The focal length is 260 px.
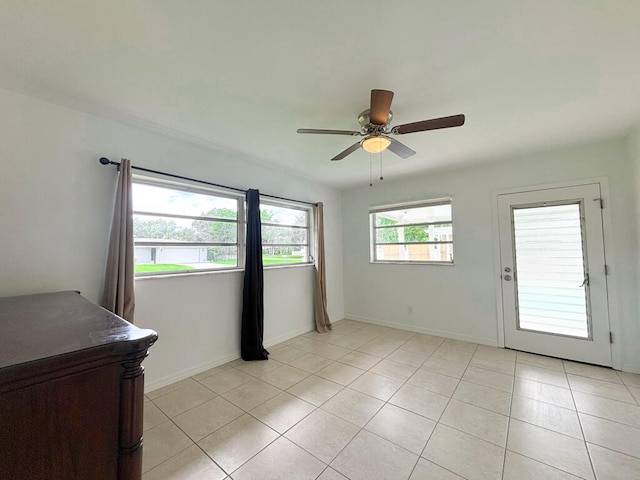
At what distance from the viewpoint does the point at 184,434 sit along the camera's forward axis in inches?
73.4

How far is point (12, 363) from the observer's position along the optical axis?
2.06ft

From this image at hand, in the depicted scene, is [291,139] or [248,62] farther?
[291,139]

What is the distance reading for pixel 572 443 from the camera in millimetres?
1742

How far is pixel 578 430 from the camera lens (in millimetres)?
1867

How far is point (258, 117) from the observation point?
2275mm

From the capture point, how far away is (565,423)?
195 centimetres

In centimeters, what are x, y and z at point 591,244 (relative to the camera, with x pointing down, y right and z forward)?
(5, 302, 289)

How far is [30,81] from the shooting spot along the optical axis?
70.2 inches

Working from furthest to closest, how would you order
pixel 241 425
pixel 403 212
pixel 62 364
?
pixel 403 212
pixel 241 425
pixel 62 364

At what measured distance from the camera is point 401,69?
1700 mm

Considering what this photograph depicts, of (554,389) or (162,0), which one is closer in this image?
(162,0)

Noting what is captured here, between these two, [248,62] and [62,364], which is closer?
[62,364]

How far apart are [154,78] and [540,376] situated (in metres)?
4.31

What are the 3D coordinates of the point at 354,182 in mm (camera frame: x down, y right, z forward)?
(-994, 596, 4488)

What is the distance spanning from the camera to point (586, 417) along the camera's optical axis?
200 centimetres

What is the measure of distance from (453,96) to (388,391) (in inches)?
101

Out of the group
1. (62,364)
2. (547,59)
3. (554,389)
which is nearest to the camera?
(62,364)

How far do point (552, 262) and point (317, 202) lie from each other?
10.6 feet

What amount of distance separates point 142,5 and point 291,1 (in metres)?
0.73

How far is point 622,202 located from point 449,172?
180 cm

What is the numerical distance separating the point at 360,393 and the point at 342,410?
32 centimetres

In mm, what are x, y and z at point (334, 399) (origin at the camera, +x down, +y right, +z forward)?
(1410, 128, 2295)
